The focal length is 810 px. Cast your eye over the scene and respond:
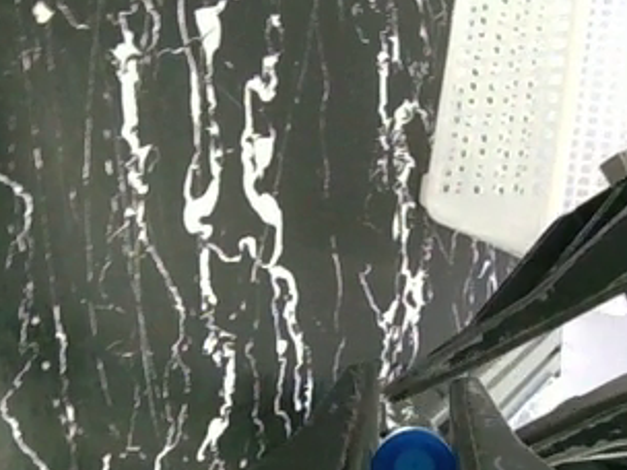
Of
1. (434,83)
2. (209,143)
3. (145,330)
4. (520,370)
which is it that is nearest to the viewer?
(145,330)

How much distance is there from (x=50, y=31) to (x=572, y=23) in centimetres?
29.3

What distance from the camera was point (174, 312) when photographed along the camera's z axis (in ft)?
1.129

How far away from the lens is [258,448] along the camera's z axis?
15.69 inches

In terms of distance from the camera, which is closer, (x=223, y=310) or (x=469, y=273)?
(x=223, y=310)

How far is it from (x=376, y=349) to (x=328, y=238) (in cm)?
9.2

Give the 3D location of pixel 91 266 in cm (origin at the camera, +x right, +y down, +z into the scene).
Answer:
(-8.0, 1.2, 30.7)

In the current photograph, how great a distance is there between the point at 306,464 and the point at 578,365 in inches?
30.50

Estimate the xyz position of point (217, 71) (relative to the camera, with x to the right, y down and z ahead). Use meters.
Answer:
(-0.039, -0.069, 0.354)

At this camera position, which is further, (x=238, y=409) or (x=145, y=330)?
(x=238, y=409)

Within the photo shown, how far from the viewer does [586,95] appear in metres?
0.681

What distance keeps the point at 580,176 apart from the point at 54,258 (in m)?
0.505

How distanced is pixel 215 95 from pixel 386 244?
0.172 m

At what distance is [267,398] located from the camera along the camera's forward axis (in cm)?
40.2

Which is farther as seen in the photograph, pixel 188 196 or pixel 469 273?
pixel 469 273

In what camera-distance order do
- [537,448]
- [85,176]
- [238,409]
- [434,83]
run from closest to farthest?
1. [537,448]
2. [85,176]
3. [238,409]
4. [434,83]

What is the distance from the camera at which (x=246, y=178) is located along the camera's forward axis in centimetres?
37.5

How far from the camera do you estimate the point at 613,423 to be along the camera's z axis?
155 mm

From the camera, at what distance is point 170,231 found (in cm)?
33.8

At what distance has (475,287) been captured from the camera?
0.607 metres

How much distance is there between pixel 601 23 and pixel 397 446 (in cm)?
64.2

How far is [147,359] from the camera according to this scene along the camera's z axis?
0.333 meters

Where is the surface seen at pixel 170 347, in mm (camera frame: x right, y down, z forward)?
(-58, 47, 343)
